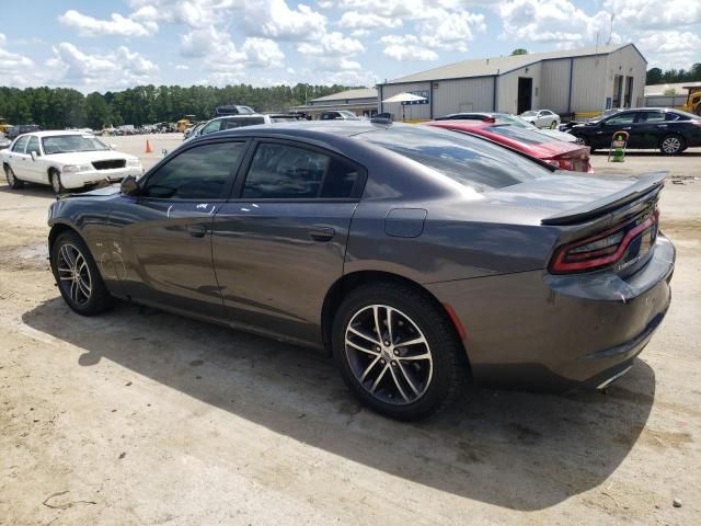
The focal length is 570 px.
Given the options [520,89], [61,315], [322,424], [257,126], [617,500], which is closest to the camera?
[617,500]

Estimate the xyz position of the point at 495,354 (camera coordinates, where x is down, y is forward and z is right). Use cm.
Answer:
(43, 269, 69)

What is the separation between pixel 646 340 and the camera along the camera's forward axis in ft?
9.20

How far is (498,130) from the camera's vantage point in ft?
28.7

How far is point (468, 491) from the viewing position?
2.56m

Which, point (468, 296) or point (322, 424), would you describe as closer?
point (468, 296)

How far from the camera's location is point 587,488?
2533mm

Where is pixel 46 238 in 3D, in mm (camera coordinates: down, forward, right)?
(-372, 8539, -4582)

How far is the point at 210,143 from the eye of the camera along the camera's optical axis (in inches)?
155

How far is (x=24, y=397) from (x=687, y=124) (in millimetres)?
18861

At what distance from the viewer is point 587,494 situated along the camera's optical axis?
2.49 m

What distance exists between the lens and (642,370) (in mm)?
3572

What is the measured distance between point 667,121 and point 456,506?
18500 millimetres

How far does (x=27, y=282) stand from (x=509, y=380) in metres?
5.56

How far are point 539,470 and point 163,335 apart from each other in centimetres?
304

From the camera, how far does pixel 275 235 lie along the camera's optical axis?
334 centimetres

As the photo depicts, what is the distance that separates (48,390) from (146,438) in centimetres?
103

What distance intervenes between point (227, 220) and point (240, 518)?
181cm

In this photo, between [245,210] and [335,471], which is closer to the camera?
[335,471]

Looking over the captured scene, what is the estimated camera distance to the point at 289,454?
2904mm

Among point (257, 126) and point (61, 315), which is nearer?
point (257, 126)

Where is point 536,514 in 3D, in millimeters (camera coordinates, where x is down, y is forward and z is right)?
(1058, 2385, 782)

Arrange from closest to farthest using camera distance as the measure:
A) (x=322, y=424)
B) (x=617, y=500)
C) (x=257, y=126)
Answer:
(x=617, y=500) < (x=322, y=424) < (x=257, y=126)
